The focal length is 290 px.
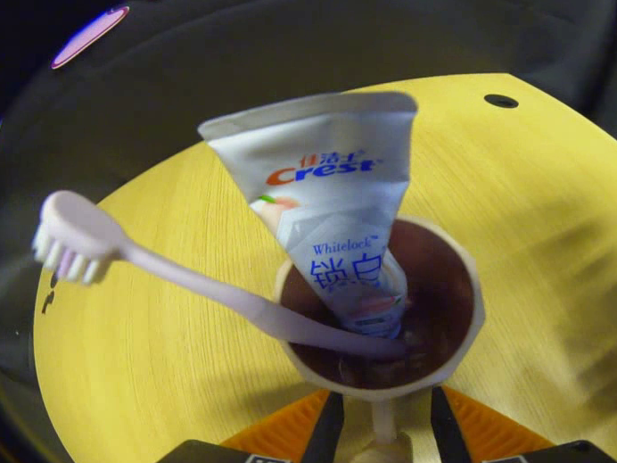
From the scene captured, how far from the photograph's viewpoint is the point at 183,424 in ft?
0.548

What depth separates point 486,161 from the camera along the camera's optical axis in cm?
23.5

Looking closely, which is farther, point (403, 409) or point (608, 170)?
point (608, 170)

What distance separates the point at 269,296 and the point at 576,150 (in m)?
0.380

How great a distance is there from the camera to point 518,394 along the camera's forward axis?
0.112 metres

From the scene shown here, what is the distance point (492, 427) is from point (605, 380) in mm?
134

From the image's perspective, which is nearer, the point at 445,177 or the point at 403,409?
the point at 403,409

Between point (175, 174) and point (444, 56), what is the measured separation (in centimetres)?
45.1

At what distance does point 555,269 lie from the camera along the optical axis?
15.1 centimetres

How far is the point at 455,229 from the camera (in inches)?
7.83

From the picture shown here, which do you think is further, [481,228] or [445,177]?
[445,177]

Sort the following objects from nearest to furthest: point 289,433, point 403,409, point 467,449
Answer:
point 467,449 < point 289,433 < point 403,409

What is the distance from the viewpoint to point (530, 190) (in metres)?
0.200

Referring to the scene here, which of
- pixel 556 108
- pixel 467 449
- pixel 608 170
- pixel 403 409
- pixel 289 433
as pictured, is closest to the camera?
pixel 467 449

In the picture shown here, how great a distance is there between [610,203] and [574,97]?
46.7 cm

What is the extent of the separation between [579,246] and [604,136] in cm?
26.9

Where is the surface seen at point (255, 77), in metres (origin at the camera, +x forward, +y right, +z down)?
(0.345, -0.091, -0.244)

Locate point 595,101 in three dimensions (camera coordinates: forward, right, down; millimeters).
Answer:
(337, 602, -396)

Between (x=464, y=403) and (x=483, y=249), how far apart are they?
13.3 centimetres

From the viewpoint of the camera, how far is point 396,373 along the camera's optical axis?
0.141 meters

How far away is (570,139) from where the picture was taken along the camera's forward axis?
0.228 meters

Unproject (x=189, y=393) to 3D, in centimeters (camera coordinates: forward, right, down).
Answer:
(18.2, -10.8, 13.7)

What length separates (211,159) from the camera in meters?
0.369
